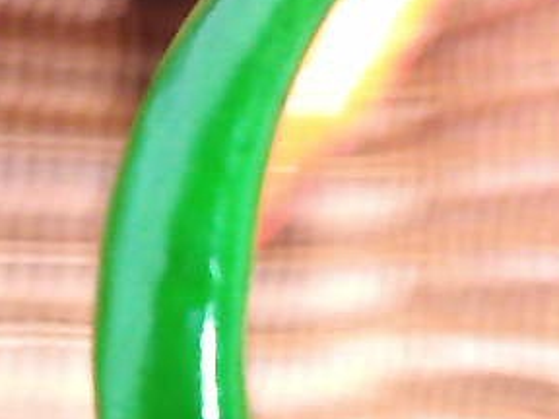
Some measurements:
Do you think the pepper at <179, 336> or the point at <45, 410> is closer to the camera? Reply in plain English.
In this photo, of the pepper at <179, 336> and the point at <45, 410>, the one closer to the camera is the pepper at <179, 336>.
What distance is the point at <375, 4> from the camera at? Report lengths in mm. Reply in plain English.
The point at <375, 4> appears at a camera distance of 196 millimeters.
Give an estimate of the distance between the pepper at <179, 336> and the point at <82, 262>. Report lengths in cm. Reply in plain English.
The actual distance between the pepper at <179, 336> and the point at <82, 262> is close to 9.6 centimeters.
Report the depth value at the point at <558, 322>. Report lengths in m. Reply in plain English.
From the lens, the point at <558, 322> is about 0.202 meters away.
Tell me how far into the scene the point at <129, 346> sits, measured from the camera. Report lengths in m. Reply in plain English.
Measured from the camera, the point at <129, 346> is 0.113 meters away.
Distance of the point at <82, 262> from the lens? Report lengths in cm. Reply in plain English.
Relative to the camera, the point at <82, 262> sits at a depth of 20.3 centimeters.
